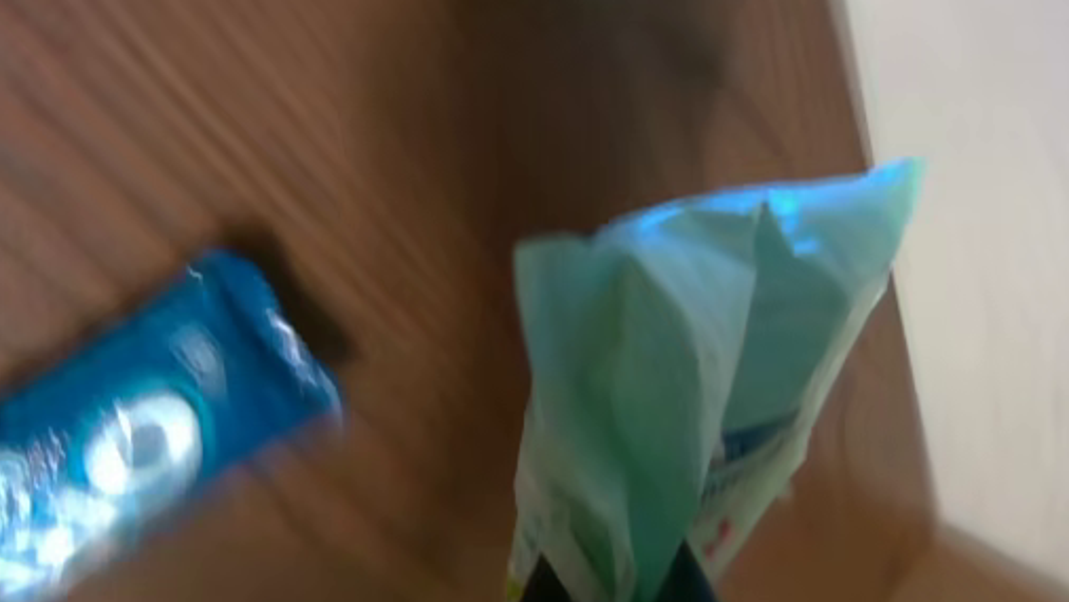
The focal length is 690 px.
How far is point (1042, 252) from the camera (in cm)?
36.3
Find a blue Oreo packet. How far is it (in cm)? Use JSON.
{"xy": [197, 383], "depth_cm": 18.4}
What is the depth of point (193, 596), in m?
0.230
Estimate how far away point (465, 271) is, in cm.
25.6
